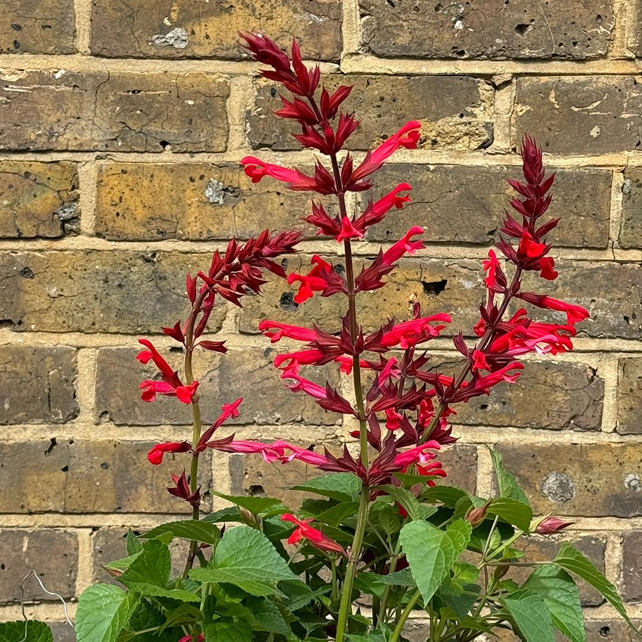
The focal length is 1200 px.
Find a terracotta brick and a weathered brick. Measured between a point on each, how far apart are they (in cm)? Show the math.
Terracotta brick: pixel (390, 111), depth ≈ 117.7 cm
Weathered brick: pixel (211, 390), depth ≈ 118.9 cm
Offset across the image ≈ 32.6 cm
Depth offset = 118.9 - 117.7 = 1.2 cm
Straight-line distance = sqrt(offset across the image^2 + depth offset^2) = sqrt(32.6^2 + 1.2^2) = 32.6 cm
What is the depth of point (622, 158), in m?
1.180
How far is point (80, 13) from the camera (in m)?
1.164
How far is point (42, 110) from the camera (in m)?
1.171
